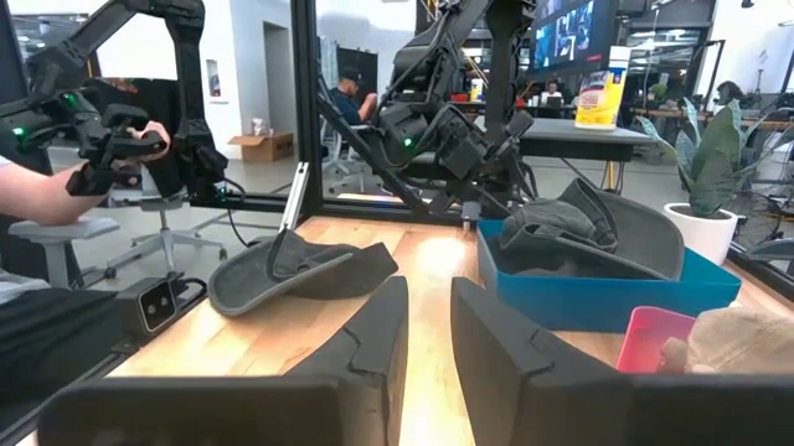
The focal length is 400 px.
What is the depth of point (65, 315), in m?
0.484
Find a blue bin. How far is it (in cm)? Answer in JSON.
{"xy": [568, 304], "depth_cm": 42.4}
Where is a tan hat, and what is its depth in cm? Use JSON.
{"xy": [740, 342], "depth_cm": 28.4}
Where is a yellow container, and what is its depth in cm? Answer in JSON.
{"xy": [599, 91], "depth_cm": 105.0}
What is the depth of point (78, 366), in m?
0.397
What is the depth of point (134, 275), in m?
2.420
